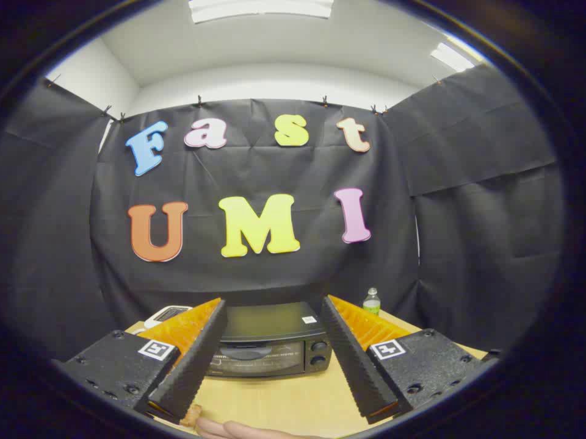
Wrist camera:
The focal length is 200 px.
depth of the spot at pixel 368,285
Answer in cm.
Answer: 90.6 cm
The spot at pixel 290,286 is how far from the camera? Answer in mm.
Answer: 815 mm
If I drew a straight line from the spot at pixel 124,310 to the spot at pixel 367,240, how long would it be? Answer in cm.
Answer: 130.5 cm
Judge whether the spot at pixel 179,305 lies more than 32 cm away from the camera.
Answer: Yes
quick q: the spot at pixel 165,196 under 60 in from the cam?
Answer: Yes
